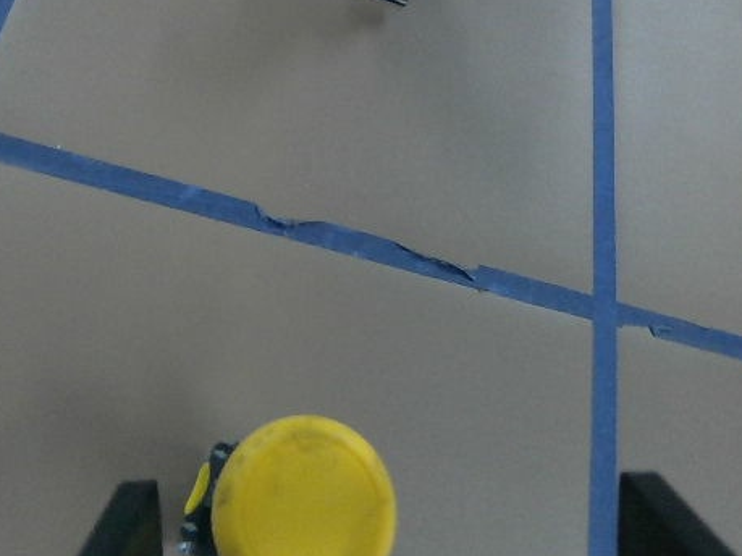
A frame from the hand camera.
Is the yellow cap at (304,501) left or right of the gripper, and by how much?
0.016 m left
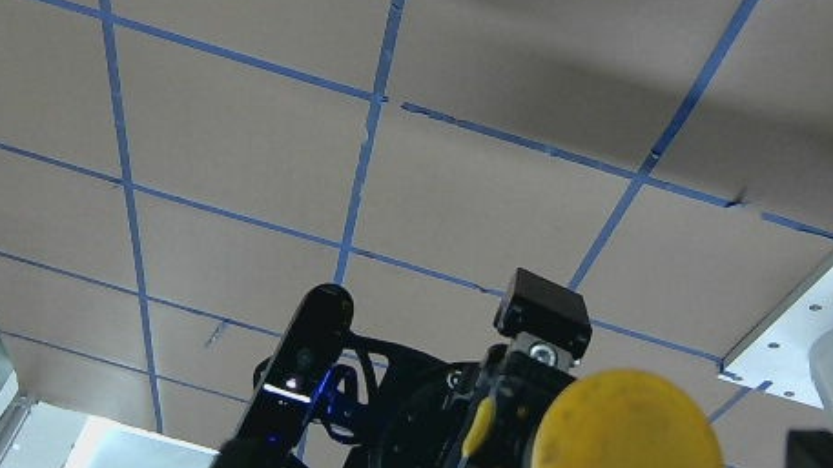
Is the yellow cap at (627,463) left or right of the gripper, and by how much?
0.021 m right
